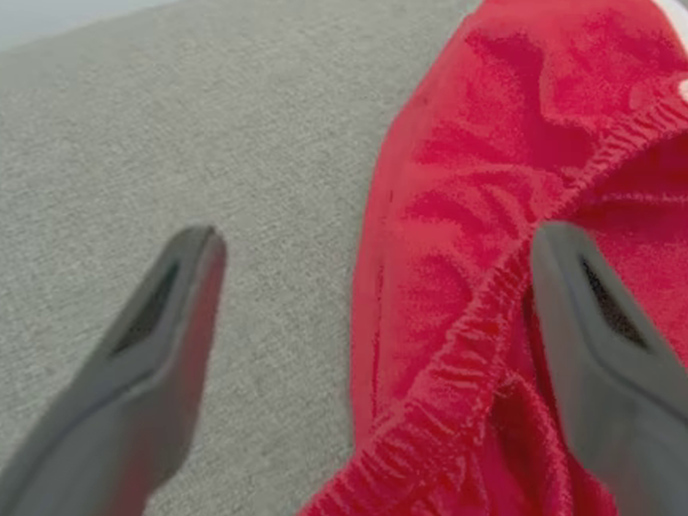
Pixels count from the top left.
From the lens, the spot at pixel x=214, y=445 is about 8 inches away.
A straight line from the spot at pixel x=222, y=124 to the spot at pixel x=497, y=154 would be 5 inches long.
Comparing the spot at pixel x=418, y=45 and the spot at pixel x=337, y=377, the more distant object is the spot at pixel x=418, y=45.
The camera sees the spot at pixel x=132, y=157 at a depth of 11 inches.
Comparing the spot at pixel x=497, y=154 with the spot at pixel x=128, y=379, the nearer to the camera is the spot at pixel x=128, y=379.
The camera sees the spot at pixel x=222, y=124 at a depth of 12 inches.
